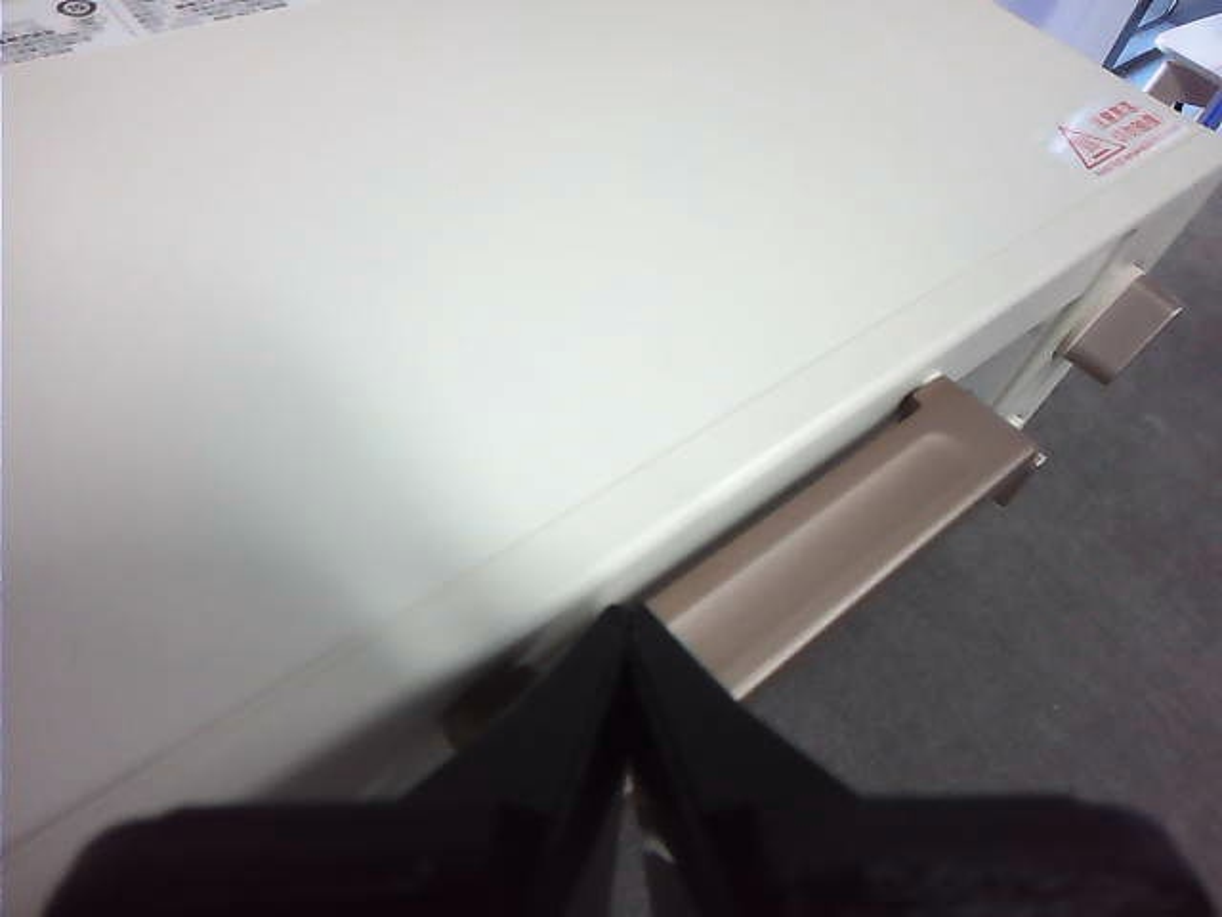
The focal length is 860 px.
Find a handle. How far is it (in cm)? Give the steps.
Position in the image: (757, 597)
Endpoints: (810, 484), (881, 577)
Apparent size = √((881 - 810)² + (577 - 484)²) = 117 px
Physical size ≈ 2.3 cm
Depth = focal length × physical size / apparent size = 860 × 2.3 / 117 = 16.9 cm
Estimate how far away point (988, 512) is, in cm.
42.4
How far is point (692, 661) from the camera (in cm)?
10.8
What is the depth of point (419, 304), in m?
0.165
